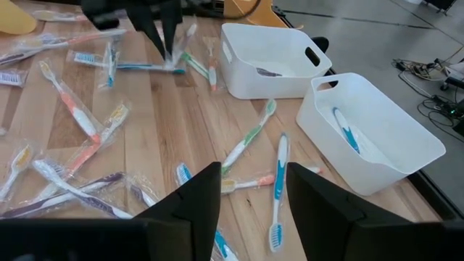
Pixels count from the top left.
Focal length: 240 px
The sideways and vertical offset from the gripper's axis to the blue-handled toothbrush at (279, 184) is 5.3 cm right and 12.3 cm down.
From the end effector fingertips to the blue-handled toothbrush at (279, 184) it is 22.3 cm.
